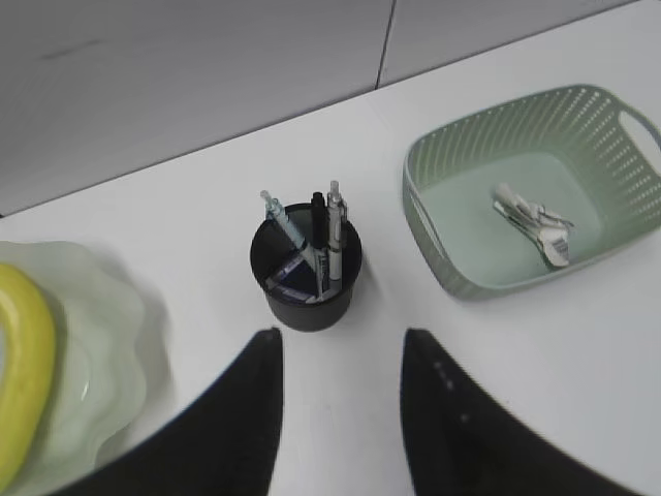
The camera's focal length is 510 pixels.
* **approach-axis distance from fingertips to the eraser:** 25.0 cm
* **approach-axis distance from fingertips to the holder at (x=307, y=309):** 22.2 cm
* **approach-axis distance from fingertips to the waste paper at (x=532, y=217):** 34.7 cm
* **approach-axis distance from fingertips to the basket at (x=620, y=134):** 34.8 cm
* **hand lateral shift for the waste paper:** right: 18.3 cm
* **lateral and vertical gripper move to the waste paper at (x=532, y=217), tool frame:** right: 18.3 cm, down: 8.9 cm
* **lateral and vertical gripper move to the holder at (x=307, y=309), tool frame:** left: 2.1 cm, down: 11.5 cm
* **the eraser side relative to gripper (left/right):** left
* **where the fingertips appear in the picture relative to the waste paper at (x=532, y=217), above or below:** below
